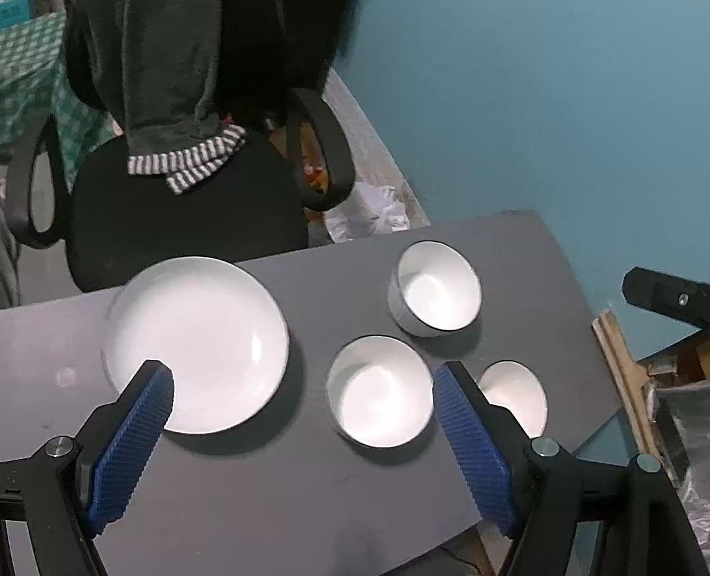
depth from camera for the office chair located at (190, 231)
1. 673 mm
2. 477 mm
1

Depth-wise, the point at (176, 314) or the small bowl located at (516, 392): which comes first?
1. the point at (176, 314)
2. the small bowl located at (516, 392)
1

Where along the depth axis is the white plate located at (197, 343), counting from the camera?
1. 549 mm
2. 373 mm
2

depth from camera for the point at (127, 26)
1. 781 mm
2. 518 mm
2

